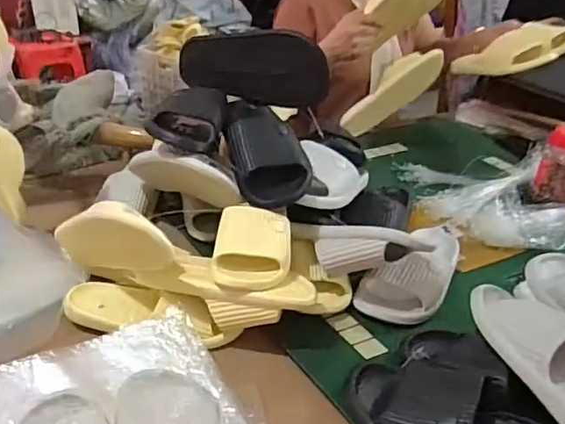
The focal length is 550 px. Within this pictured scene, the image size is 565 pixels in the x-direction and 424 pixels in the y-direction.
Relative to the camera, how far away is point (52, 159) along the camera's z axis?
1.157 meters

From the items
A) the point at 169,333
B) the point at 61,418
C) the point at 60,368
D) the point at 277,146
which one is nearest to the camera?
the point at 61,418

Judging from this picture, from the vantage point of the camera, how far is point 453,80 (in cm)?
216.9

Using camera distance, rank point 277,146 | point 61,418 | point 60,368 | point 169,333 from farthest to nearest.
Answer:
point 277,146 → point 169,333 → point 60,368 → point 61,418

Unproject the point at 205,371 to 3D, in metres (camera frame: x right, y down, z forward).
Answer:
(-0.094, 0.193, 0.639)

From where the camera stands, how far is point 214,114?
2.611 ft

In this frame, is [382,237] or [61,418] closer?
[61,418]

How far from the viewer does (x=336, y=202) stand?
2.676 feet

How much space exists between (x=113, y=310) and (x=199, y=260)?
0.480 feet

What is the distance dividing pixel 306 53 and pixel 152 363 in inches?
22.77

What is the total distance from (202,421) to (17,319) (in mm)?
360

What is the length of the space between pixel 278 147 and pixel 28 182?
0.600 metres

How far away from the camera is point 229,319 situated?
2.322 feet

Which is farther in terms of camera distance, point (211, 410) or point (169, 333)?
point (169, 333)

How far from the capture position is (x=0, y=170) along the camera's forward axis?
76.9 centimetres

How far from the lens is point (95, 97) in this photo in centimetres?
142.1

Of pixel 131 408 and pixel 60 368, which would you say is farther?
pixel 60 368

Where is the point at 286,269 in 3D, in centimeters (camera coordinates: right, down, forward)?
(0.2, 7.7, 72.8)

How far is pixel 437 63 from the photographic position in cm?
125.8

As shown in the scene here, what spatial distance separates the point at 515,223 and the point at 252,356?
0.522m

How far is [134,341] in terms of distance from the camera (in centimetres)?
66.4

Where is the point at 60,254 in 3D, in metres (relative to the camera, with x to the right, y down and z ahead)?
(-0.352, 0.067, 0.836)

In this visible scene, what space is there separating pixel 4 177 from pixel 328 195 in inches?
18.74
